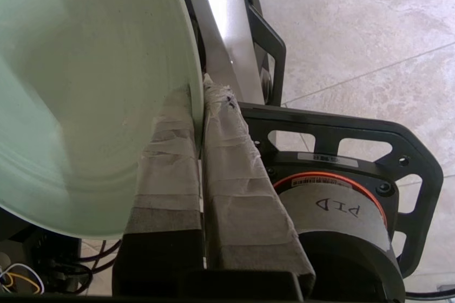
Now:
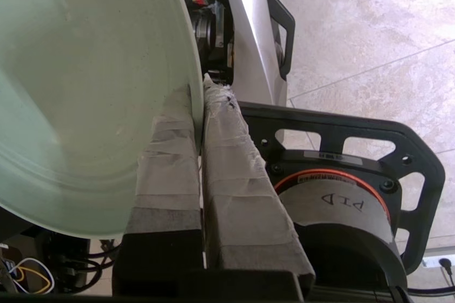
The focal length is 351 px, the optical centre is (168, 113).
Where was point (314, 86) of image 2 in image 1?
[316, 88]
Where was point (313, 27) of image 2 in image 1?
[314, 11]
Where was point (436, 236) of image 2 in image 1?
out of view
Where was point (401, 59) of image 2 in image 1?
[431, 51]
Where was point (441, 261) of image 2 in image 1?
out of view
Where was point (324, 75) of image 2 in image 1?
[328, 73]
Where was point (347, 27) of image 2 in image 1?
[360, 10]
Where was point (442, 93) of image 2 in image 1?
out of view
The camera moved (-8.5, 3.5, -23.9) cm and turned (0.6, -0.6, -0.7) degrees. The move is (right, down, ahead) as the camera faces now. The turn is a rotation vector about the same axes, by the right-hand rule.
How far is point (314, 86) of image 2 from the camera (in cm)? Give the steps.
Match in image 1: (316, 88)
Lens distortion: small
Corrected for the turn = (316, 88) rotated by (-0.6, 0.6, 0.7) degrees = (321, 93)
Shift in x = 321 - 314 = 7 px, too small to triangulate
Depth ≈ 107.9 cm
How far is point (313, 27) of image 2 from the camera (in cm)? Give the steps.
Match in image 1: (314, 11)
Lens distortion: small
Corrected for the turn = (314, 11) rotated by (-0.6, 0.6, 0.7) degrees = (319, 16)
Shift in y = 16 - 27 = -11 px
Pixels from centre = 16 - 113 = -97 px
Depth = (focal length · move down - pixels from centre · move ahead) / shift = (351 · 3.5 - (-97) · (-23.9)) / (-11) = (1228.5 - 2318.3) / (-11) = -1089.8 / (-11) = 99.1 cm
